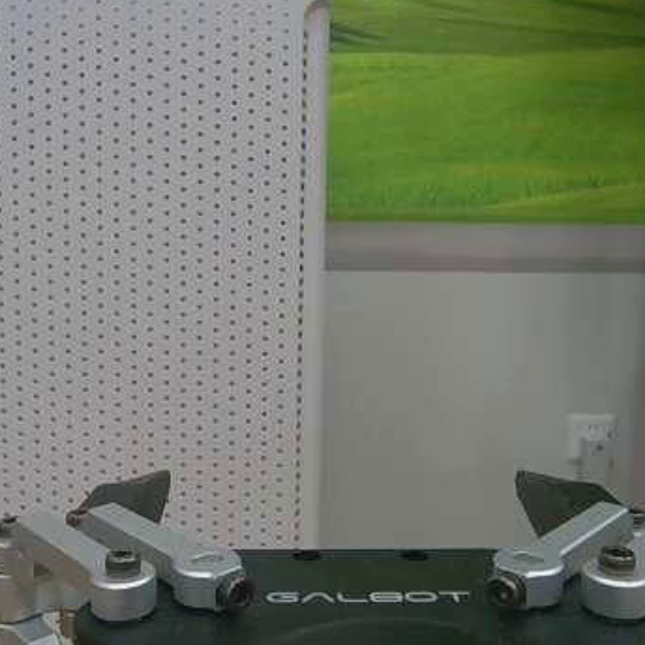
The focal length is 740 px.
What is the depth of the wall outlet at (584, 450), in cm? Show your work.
Physical size ≈ 7.9 cm
Edges: (567, 450), (614, 450)
Size in the image = 614 − 567 = 47 px
Depth = focal length × physical size ÷ size in the image = 740 × 7.9 ÷ 47 = 124.4 cm
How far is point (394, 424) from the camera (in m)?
1.32
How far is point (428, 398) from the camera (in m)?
1.32
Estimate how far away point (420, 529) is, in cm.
134.5
